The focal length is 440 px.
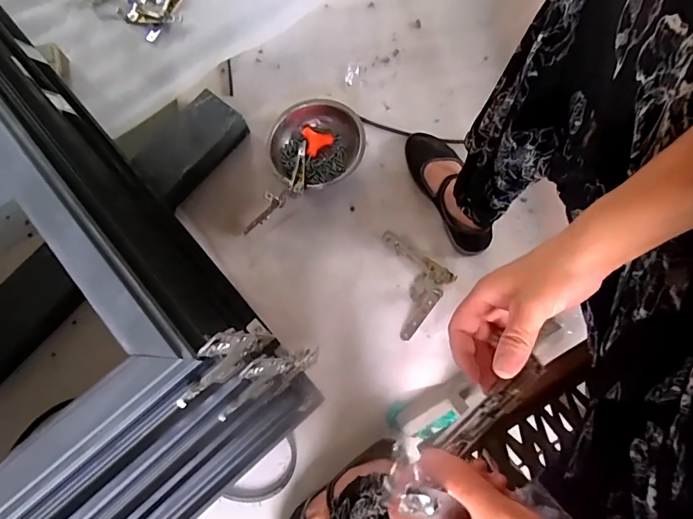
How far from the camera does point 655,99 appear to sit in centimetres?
36.5

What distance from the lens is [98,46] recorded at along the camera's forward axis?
0.96m

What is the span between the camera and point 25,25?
942 mm

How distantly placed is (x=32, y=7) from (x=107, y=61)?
0.631ft

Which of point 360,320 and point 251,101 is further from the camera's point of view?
point 251,101

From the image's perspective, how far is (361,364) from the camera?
0.75 meters

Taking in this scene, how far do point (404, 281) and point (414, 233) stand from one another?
0.312ft

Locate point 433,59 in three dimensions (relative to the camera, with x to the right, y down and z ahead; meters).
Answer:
(0.182, -0.420, 0.920)

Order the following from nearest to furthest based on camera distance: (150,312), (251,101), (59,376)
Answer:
1. (150,312)
2. (59,376)
3. (251,101)

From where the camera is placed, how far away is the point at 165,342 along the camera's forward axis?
35.1 centimetres

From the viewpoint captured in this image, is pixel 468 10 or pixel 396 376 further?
pixel 468 10

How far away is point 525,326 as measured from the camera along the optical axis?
32.2cm

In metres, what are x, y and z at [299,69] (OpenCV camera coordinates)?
(-0.097, -0.393, 0.909)

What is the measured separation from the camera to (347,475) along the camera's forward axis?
62.3 centimetres

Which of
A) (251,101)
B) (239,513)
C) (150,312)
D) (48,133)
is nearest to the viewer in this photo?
(150,312)

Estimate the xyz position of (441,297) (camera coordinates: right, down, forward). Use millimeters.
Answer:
(168, 66, 774)

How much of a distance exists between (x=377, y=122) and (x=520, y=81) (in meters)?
0.43

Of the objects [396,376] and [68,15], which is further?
[68,15]

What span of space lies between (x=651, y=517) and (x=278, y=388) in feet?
1.13

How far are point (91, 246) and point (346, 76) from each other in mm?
686

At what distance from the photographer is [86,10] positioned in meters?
0.97

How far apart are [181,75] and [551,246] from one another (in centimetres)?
87.5

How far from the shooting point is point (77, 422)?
343 millimetres
